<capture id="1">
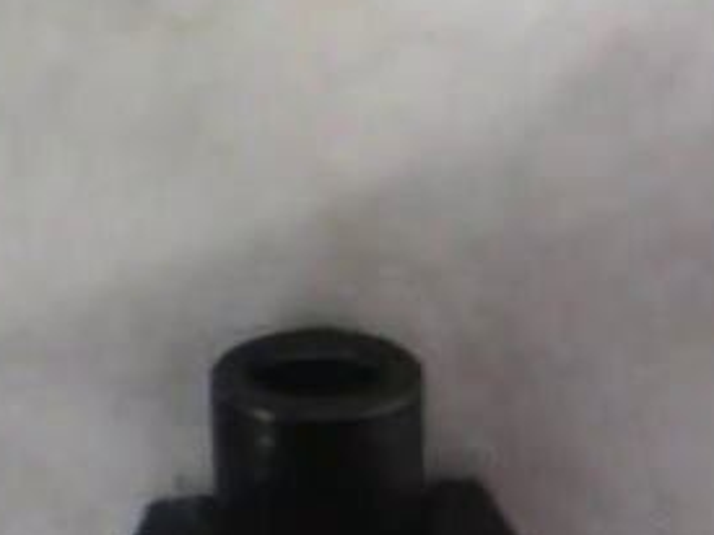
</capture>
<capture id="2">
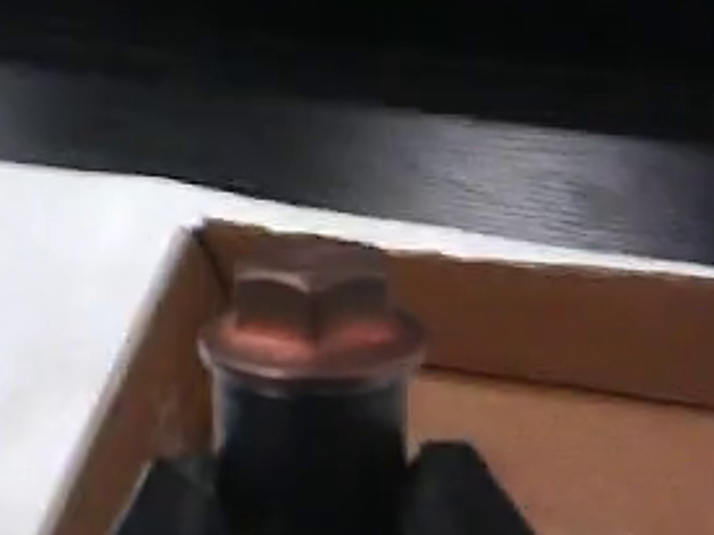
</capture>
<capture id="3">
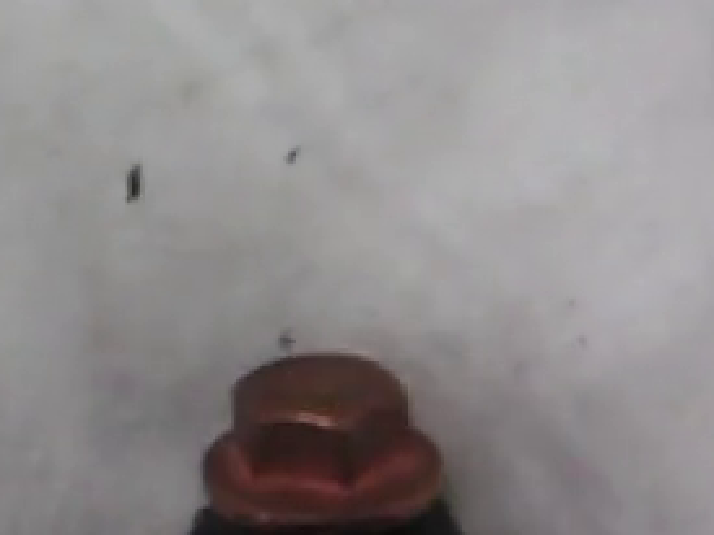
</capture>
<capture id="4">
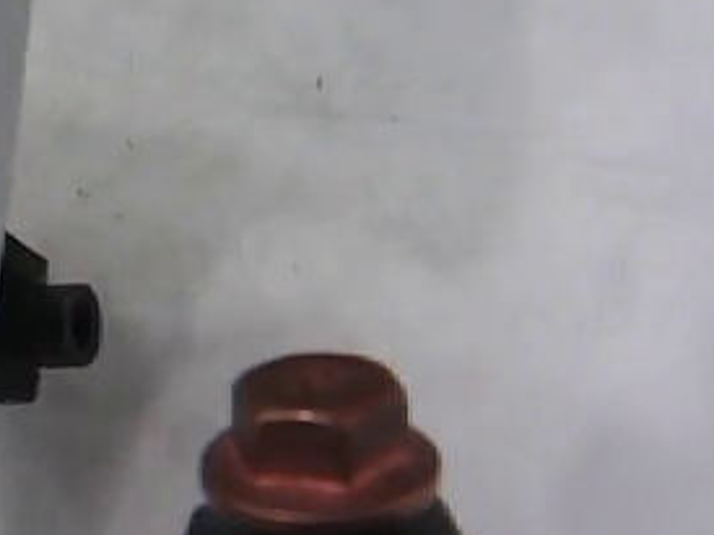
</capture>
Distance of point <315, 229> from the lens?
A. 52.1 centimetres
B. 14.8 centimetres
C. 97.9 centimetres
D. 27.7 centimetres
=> D
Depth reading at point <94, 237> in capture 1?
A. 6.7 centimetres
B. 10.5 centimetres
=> B
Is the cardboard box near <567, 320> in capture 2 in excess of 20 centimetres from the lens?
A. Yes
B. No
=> A
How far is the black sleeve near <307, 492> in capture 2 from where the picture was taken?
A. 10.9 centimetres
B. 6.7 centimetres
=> A
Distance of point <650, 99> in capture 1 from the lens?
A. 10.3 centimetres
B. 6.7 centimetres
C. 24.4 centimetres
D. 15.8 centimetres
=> A
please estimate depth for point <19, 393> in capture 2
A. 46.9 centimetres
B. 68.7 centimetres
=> A
